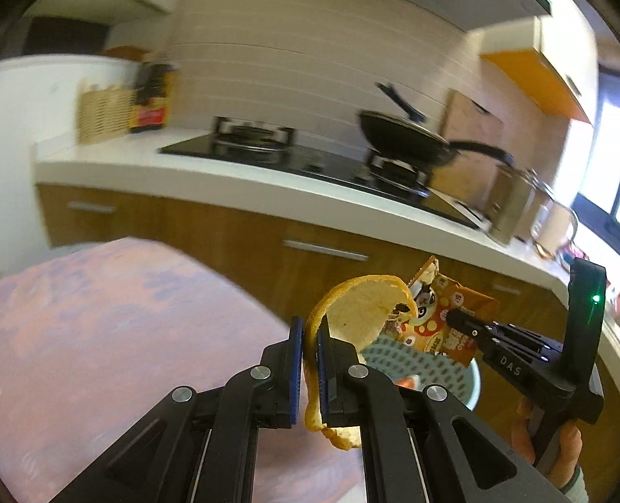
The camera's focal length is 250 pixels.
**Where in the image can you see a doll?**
doll not visible

**Locate a white kitchen counter with one point.**
(269,186)

**How distant is the point at (139,364) from the curled orange peel at (360,314) (inches)? Leave out the unit.**
8.1

**Do you think the pink cloth at (105,337) or the point at (250,403) is closer to the camera?**
point at (250,403)

